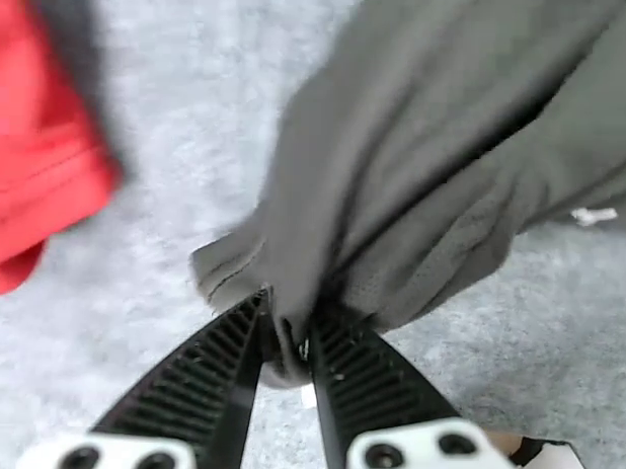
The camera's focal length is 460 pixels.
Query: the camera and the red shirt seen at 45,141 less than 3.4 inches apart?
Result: no
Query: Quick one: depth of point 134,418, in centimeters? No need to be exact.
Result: 8
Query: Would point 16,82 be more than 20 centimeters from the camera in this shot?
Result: no
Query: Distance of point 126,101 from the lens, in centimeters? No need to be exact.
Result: 15
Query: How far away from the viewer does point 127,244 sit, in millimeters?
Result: 162
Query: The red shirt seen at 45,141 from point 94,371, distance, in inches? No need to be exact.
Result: 4
